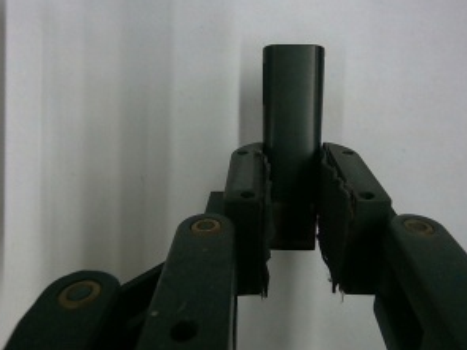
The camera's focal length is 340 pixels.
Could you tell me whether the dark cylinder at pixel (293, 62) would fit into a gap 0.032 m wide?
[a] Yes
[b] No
a
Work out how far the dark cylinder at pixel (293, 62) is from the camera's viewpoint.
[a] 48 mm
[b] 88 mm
b
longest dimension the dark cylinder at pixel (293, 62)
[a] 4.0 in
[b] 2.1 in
b
